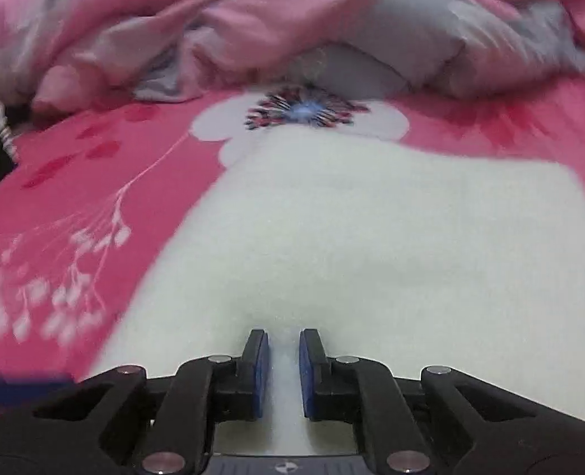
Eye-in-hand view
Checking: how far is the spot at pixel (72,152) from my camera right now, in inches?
18.3 inches
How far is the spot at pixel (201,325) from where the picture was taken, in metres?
0.143 metres
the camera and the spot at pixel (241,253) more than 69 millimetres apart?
Yes
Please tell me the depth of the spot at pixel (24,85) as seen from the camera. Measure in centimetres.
51.9 centimetres
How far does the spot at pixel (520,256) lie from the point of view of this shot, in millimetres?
146 millimetres
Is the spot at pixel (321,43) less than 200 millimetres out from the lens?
No
